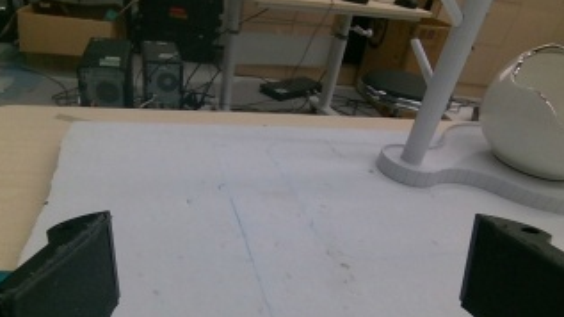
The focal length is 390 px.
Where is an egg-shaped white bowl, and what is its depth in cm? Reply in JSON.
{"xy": [554, 114], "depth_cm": 32.0}
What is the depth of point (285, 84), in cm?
233.0
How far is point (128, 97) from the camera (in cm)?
148.4
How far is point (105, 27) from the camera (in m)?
2.114
